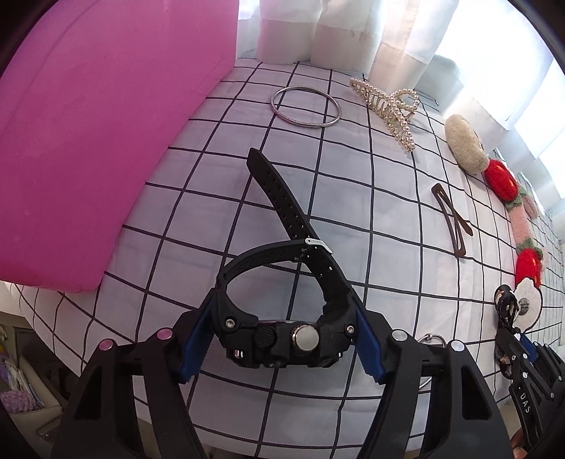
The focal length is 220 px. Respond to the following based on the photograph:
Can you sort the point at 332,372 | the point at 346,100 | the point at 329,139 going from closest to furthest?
the point at 332,372
the point at 329,139
the point at 346,100

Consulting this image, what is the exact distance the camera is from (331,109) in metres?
0.194

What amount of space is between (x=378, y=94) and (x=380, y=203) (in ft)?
0.416

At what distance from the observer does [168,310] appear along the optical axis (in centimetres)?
11.8

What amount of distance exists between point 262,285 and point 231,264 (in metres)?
0.040

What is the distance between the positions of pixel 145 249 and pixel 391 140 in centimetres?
23.7

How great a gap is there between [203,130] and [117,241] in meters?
0.119

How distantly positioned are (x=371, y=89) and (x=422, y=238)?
6.36 inches

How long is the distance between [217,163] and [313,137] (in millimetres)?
85

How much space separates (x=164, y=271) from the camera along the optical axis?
127 mm

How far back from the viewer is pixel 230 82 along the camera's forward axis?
201mm

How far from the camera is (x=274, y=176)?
128 millimetres

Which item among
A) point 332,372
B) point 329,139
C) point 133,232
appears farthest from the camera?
point 329,139

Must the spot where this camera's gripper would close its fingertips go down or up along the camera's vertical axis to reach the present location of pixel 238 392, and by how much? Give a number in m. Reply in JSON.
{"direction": "down", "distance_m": 0.061}

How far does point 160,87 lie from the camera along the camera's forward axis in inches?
4.21

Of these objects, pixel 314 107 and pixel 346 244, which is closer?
pixel 346 244

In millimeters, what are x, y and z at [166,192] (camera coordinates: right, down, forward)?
(-88, -31, 146)

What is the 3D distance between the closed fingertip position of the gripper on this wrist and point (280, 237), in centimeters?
3.4

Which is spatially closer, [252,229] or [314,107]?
[252,229]

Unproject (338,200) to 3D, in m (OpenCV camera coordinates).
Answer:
(0.040, -0.025, 0.155)

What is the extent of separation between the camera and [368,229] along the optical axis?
0.487 feet

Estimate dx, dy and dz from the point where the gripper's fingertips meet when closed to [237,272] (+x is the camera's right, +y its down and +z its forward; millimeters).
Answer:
(-22, -17, -30)

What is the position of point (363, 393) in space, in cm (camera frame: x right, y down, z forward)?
(5.2, 10.4, 10.8)

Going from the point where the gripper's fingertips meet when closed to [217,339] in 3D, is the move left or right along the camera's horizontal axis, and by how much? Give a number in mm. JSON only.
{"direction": "left", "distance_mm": 39}

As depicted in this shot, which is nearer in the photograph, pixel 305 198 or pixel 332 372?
pixel 332 372

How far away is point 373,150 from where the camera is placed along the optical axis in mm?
177

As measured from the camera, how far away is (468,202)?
17.2 centimetres
